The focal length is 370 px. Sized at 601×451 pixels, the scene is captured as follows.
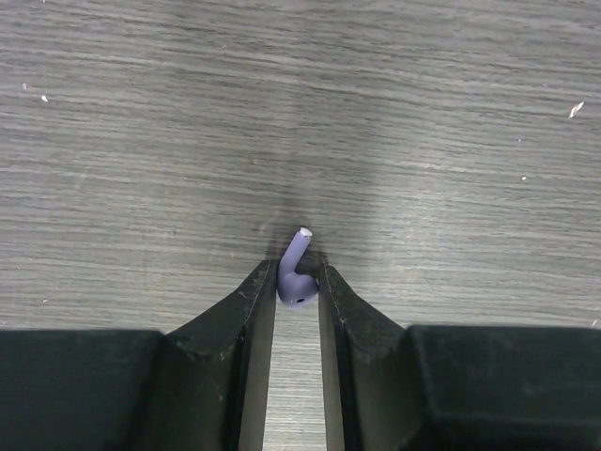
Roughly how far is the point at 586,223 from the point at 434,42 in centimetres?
9.6

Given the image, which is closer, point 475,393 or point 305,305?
point 475,393

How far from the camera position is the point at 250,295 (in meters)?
0.104

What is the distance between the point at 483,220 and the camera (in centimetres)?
14.4

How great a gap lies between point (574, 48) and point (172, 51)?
0.432 feet

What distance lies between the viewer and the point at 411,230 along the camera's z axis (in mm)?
145

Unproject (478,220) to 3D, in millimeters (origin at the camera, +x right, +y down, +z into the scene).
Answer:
(70, -3, 144)

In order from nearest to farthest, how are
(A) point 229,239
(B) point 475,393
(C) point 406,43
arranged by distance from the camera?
1. (B) point 475,393
2. (C) point 406,43
3. (A) point 229,239

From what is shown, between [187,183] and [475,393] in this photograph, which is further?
[187,183]

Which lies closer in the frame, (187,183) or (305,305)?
(187,183)

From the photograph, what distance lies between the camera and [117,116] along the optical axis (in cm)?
12.4

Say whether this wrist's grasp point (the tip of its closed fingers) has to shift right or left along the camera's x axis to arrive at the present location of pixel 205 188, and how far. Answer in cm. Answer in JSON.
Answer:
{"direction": "left", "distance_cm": 3.3}

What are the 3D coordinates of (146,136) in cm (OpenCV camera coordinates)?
(-5.4, -3.1, 12.7)

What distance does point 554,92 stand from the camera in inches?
4.95

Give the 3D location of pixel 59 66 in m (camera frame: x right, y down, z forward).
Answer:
(-0.078, -0.052, 0.118)

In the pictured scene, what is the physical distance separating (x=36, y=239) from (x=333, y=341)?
0.128m

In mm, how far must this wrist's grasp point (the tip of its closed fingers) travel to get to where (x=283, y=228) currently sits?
18

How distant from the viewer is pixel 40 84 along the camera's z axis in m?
0.120

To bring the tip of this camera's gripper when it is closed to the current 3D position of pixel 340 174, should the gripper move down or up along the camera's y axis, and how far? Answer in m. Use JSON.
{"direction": "up", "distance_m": 0.036}

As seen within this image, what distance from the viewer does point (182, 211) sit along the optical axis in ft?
0.454

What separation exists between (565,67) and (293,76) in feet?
0.301

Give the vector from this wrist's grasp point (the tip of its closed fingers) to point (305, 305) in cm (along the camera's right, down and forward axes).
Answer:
(0.4, 1.7, 0.8)

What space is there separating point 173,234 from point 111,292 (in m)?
0.039

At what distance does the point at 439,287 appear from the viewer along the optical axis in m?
0.156

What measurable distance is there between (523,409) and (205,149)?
0.393ft

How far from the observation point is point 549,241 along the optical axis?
149mm

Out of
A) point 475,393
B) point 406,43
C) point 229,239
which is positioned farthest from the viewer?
point 229,239
